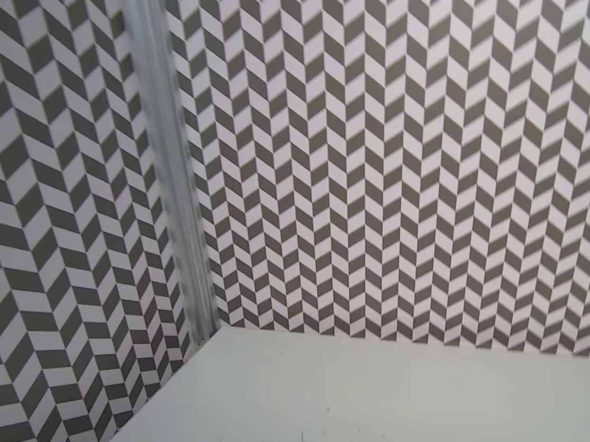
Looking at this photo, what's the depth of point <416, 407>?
approximately 14.7 in
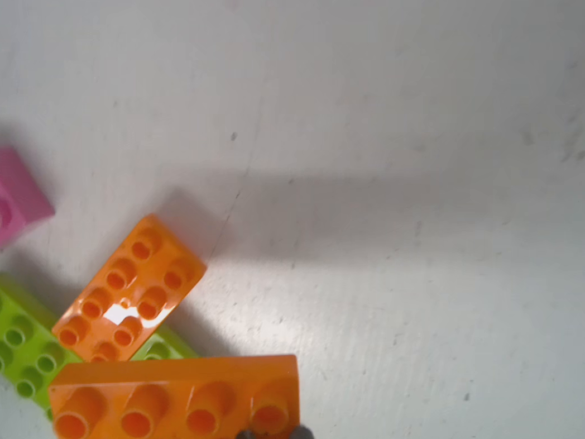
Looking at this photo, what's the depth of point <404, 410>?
approximately 6.1 in
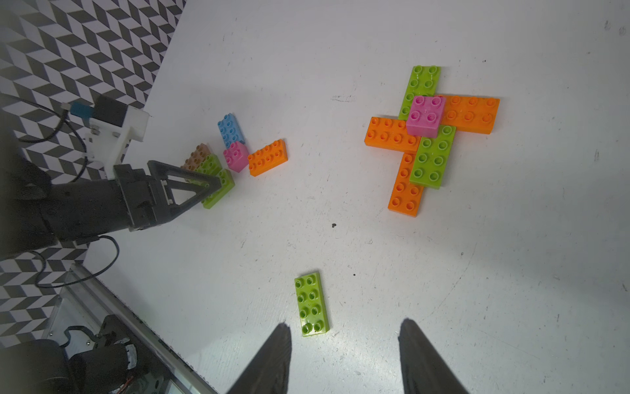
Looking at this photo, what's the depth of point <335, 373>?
approximately 9.1 in
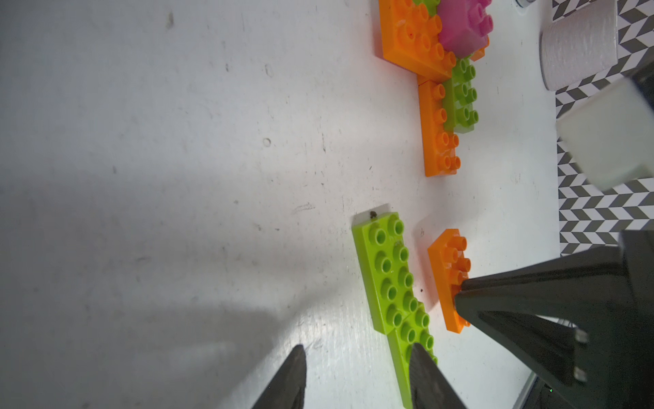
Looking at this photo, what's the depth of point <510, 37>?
approximately 11.9 in
